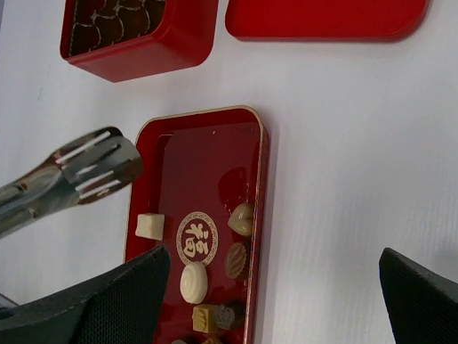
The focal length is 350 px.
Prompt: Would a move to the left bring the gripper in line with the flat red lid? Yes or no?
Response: no

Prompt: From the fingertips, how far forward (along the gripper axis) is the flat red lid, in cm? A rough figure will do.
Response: 22

